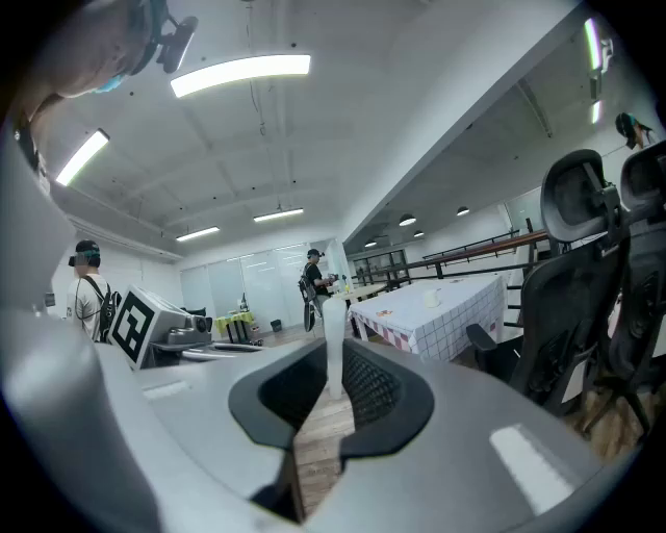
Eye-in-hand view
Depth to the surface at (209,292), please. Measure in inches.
156.3 inches
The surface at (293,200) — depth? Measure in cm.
438.4 centimeters
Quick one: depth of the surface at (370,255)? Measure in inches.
250.1 inches
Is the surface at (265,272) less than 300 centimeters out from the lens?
Nope
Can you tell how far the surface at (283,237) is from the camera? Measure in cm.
458.3 centimeters
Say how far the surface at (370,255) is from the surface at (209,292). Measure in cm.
588.7 centimeters
